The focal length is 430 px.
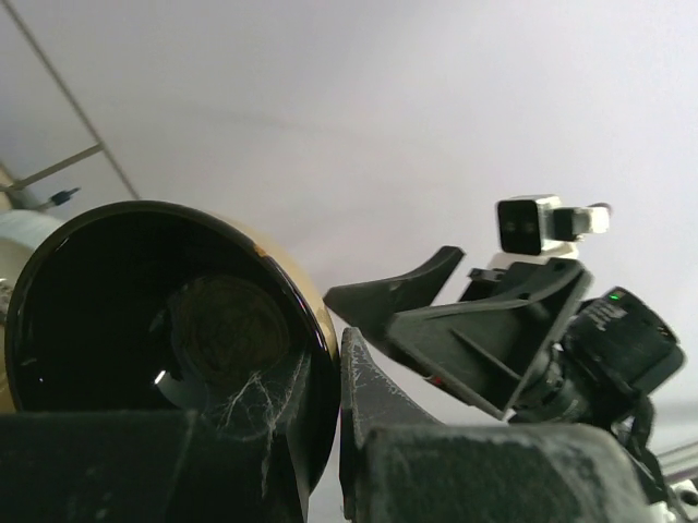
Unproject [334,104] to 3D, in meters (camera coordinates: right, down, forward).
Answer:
(-0.023, -0.182, 0.478)

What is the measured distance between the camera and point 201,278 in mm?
168

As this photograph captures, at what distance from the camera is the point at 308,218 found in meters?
0.529

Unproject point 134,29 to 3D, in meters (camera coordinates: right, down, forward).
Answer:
(-0.229, -0.245, 0.436)

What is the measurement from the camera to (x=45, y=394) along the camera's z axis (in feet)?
0.462

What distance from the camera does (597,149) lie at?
0.513 meters

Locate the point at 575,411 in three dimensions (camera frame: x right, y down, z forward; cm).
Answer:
(16.0, 10.6, 30.4)

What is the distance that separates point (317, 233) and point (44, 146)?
325 millimetres

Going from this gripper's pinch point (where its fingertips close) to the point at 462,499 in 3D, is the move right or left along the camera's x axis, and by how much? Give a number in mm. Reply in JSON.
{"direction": "right", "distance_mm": 16}

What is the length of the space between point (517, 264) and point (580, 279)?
0.180 ft

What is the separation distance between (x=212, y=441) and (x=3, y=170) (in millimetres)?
605

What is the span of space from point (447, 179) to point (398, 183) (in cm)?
6.1

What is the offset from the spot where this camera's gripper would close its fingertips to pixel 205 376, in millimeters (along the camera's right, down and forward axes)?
(-54, 22, 28)

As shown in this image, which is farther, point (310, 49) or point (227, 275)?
point (310, 49)

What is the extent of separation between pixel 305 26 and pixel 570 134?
1.086 ft

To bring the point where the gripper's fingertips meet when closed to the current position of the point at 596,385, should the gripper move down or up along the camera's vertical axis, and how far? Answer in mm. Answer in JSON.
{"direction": "down", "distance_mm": 63}

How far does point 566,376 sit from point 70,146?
1.802ft

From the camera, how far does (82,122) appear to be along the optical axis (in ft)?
1.533

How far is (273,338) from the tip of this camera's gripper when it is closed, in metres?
0.030

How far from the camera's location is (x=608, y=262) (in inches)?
22.74

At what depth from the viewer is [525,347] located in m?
0.234

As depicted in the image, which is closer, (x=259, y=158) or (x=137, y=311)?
(x=137, y=311)

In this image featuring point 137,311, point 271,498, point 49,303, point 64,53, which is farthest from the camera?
point 64,53

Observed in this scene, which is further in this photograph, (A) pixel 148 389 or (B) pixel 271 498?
(A) pixel 148 389

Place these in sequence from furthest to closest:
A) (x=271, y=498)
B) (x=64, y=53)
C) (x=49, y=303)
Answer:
(x=64, y=53), (x=49, y=303), (x=271, y=498)

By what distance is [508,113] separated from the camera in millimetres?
492

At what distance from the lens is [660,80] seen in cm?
48.2
